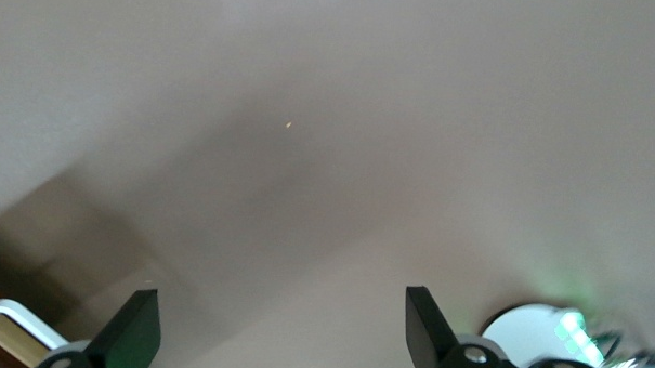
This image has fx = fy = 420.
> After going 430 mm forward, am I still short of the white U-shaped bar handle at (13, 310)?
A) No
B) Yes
A)
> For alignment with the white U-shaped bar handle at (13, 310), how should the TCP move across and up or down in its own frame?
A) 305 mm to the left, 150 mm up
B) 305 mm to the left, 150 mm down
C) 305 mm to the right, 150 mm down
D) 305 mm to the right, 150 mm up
B)
